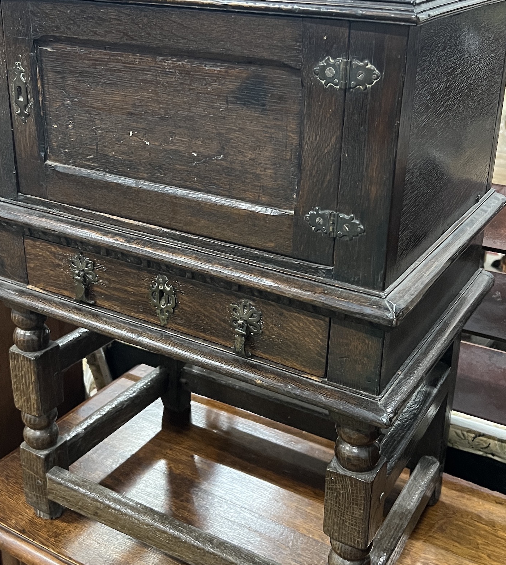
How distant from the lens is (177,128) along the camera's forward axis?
781mm

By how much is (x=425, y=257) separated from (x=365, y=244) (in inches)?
4.8

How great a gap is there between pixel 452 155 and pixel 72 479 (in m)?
0.71

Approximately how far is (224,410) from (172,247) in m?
0.66

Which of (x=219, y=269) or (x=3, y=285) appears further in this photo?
(x=3, y=285)

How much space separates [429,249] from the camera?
81 centimetres

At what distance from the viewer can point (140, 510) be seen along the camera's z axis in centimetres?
104

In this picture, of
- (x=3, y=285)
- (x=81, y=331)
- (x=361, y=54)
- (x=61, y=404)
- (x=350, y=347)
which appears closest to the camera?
(x=361, y=54)

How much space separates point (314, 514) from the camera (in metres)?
1.17

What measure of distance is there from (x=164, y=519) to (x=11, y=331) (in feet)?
1.65

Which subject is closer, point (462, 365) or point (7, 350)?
point (7, 350)

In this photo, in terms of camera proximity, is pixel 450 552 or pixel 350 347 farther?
pixel 450 552

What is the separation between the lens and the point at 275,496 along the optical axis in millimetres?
1204

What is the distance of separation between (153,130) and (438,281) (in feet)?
1.27

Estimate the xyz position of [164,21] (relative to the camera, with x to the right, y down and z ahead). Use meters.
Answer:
(-0.09, -0.27, 0.73)

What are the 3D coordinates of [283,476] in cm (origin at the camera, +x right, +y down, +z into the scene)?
(5, 33, 125)

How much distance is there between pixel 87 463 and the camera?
4.14 feet

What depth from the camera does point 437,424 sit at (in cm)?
117

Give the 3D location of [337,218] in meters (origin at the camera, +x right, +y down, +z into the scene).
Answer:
(0.08, -0.06, 0.71)

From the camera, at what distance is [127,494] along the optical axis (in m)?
1.18

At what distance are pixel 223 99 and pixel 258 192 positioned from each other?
102 mm

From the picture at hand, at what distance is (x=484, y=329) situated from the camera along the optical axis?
2268 millimetres

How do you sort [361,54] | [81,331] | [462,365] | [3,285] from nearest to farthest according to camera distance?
[361,54] < [3,285] < [81,331] < [462,365]
